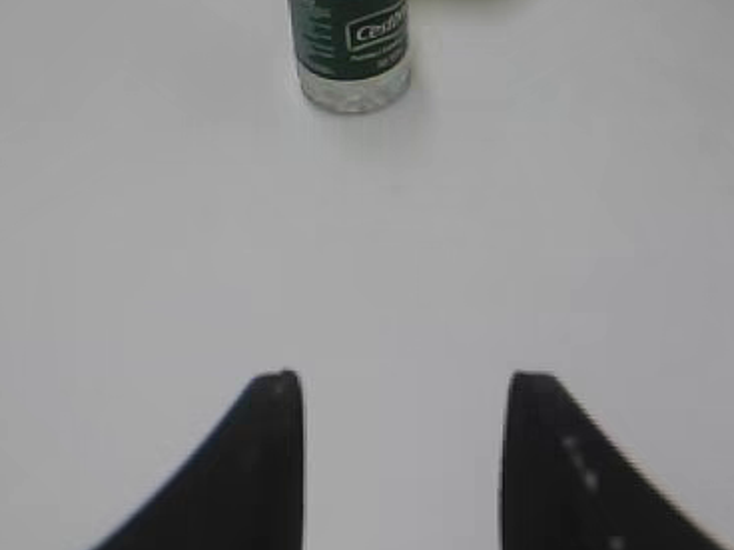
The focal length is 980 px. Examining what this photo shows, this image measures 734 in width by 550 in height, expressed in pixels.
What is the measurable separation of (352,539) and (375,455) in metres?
0.032

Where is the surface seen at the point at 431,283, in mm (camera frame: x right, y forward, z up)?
(28, 421, -4)

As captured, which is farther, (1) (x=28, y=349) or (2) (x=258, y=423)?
(1) (x=28, y=349)

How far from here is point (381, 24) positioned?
17.48 inches

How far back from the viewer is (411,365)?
39.8cm

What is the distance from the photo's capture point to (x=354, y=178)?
18.08 inches

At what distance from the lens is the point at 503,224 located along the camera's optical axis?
44.0cm

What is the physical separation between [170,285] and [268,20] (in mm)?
181

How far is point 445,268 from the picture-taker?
1.398ft

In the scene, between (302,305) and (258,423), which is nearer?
(258,423)

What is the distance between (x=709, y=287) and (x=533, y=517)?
0.340 m

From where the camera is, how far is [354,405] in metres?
0.388

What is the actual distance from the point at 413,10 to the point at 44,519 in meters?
0.319

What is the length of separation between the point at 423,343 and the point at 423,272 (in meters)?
0.036

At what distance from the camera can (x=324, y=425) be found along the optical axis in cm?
38.4

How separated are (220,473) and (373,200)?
36.1cm

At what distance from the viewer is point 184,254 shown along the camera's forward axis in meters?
0.436

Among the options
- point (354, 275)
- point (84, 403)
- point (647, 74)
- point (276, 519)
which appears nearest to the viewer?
point (276, 519)

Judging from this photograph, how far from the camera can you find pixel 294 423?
110 millimetres

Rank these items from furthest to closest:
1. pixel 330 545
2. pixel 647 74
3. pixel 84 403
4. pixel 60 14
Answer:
1. pixel 60 14
2. pixel 647 74
3. pixel 84 403
4. pixel 330 545

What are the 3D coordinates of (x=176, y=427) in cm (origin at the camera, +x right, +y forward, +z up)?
(-7.3, 38.6, -5.8)

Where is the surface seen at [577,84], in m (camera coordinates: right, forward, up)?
(0.107, 0.493, 0.097)

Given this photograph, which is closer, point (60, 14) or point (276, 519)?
point (276, 519)
